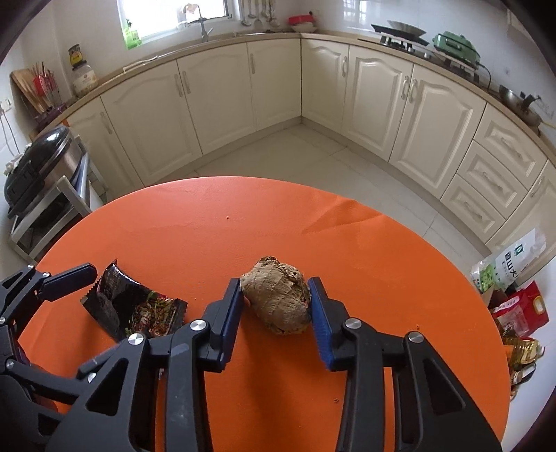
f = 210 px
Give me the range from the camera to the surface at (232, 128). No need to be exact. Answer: roughly 1.4 m
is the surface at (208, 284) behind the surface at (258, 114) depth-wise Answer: no
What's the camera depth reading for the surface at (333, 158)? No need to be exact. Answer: roughly 1.4 m
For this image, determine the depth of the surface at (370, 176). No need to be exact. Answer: roughly 1.3 m
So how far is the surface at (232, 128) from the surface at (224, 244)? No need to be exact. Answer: roughly 1.4 m
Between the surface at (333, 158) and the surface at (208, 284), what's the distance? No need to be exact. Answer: roughly 1.4 m
